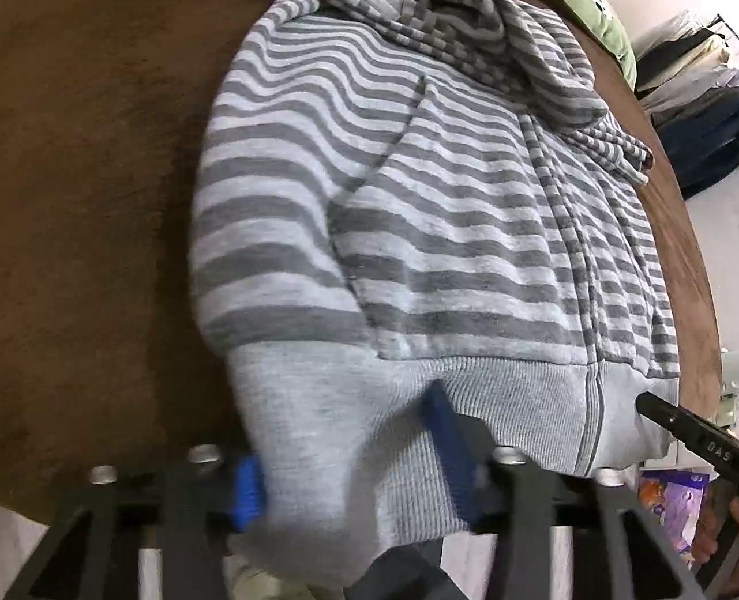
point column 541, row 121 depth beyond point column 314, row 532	16 centimeters
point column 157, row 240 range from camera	11 centimeters
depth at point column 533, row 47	19 centimeters
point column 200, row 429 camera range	10 centimeters
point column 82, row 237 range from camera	9 centimeters
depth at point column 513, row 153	20 centimeters
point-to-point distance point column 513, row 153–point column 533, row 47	10 centimeters
